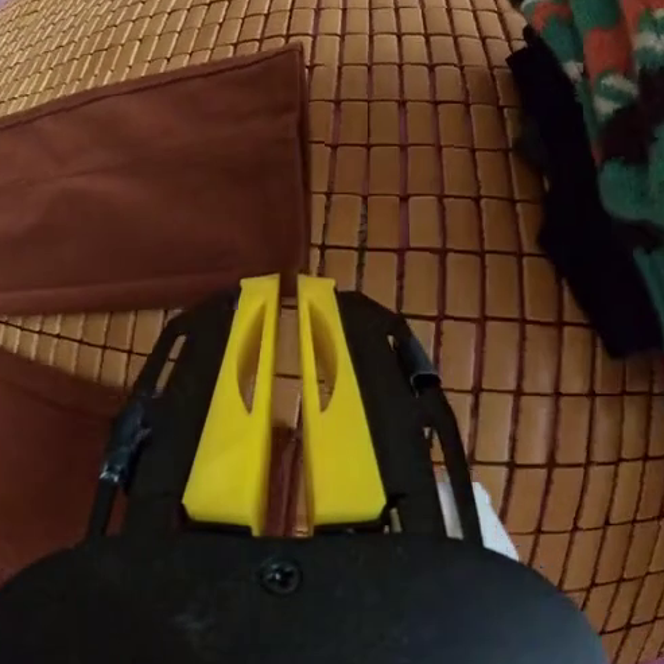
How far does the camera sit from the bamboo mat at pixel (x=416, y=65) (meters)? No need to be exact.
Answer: I'd estimate 0.21 meters.
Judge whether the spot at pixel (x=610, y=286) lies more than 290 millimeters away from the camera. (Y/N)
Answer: N
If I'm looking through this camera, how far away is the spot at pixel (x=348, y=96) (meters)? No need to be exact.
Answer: Maybe 0.21 meters.
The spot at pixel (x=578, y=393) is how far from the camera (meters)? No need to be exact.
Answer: 0.17 meters from the camera.
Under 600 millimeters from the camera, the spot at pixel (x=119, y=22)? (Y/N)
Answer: Y
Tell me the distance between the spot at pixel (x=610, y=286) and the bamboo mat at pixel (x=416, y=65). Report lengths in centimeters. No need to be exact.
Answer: That's roughly 18 centimeters.
